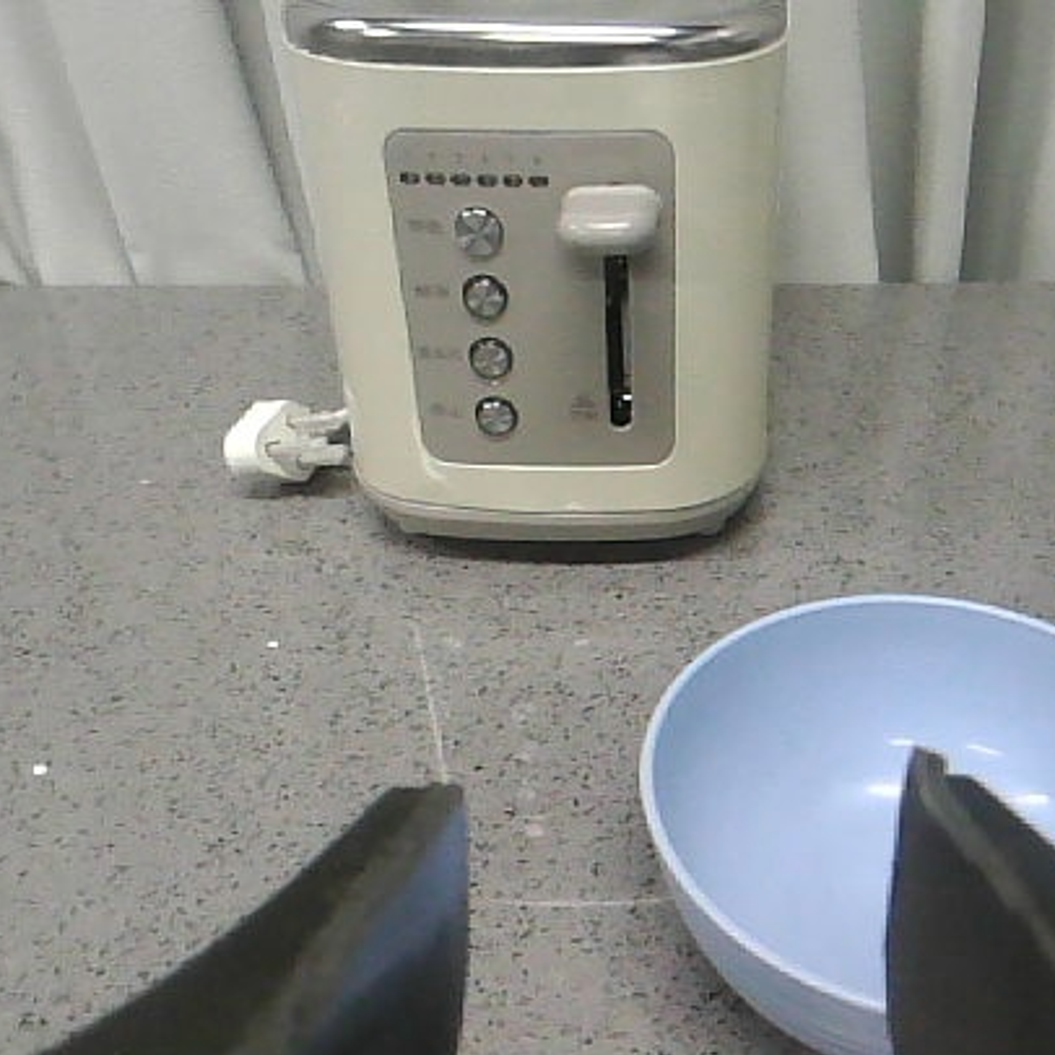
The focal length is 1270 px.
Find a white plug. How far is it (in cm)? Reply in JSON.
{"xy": [279, 440], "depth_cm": 48.1}
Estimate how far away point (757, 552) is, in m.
0.463
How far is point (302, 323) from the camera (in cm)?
62.3
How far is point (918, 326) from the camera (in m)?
0.623
